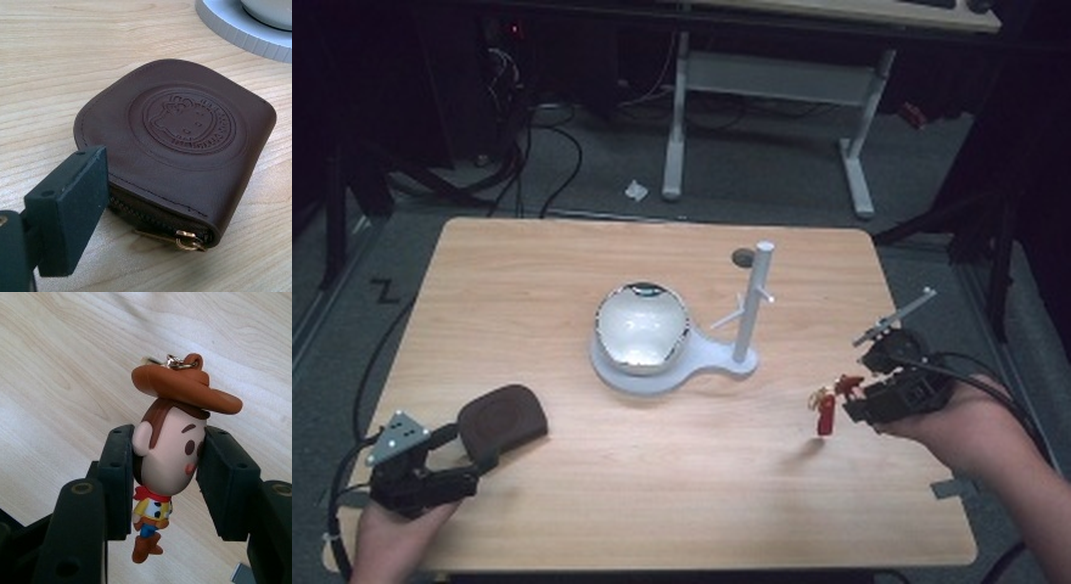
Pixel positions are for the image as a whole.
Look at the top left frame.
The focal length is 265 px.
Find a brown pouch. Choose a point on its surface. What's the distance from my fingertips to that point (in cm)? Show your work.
Where the fingertips would meet: pixel (201, 163), depth ≈ 11.4 cm
Brown pouch: pixel (179, 148), depth ≈ 12.4 cm
Forward = object depth − fingertip depth = 12.4 − 11.4 = 1.0 cm
Right of the fingertips ≈ -0.9 cm
Down from the fingertips ≈ -0.6 cm
Straight-line distance = √(forward² + right² + down²) = √(1.0² + (-0.9)² + (-0.6)²) = 1.5 cm
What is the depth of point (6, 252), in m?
0.05
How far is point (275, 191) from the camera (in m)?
0.16
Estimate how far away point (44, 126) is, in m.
0.15
